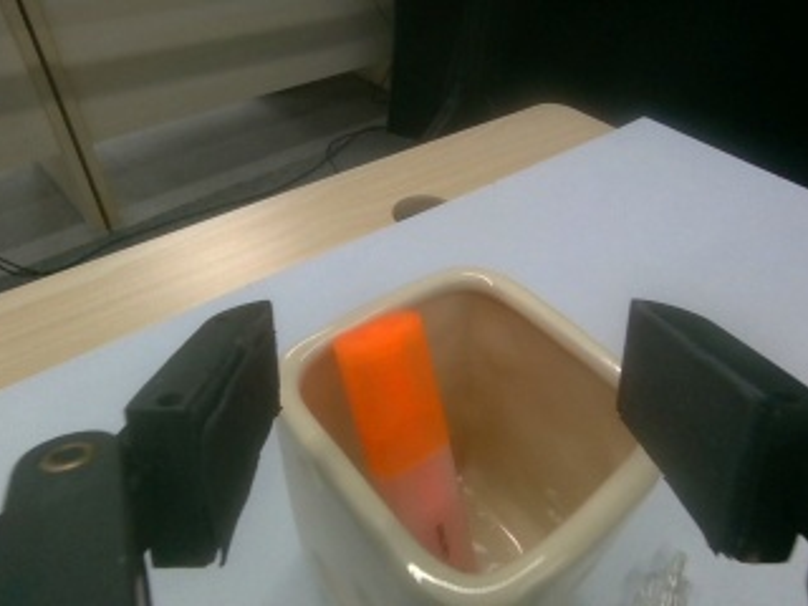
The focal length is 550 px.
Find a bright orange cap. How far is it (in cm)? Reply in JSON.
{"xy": [382, 349], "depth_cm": 14.2}
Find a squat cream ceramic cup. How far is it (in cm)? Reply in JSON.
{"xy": [559, 473], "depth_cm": 18.2}
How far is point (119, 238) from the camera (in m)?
1.391
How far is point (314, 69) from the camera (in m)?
1.603
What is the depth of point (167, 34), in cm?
127.1
